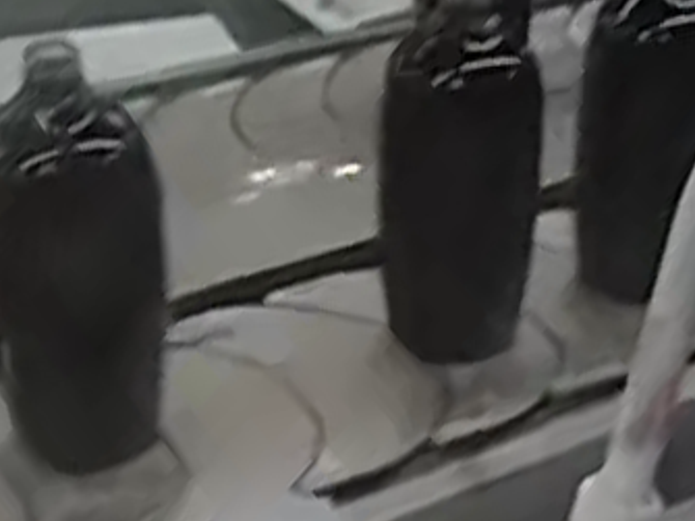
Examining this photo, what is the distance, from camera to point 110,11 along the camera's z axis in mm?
1451

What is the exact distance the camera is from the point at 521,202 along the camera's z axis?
80.9cm

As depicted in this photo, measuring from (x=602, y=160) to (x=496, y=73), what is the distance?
146 millimetres

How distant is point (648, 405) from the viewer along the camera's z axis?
0.595 m

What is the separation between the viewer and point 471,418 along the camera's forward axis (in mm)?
781

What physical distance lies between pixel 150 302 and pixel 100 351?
34mm

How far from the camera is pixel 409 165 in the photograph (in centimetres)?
81.3

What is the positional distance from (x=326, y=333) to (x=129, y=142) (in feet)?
0.576

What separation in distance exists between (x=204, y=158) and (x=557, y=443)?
0.420 meters

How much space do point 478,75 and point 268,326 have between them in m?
0.178

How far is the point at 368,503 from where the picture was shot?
0.759 meters

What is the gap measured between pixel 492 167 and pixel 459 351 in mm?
112

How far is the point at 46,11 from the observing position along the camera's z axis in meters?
1.467

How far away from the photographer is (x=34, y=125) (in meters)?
0.693

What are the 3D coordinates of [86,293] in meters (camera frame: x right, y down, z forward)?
(-0.120, 0.015, 0.732)

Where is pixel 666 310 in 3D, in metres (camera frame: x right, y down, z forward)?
(0.121, 0.019, 0.590)

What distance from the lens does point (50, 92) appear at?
2.269 ft

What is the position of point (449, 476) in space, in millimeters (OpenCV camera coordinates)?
(48, 102, 740)
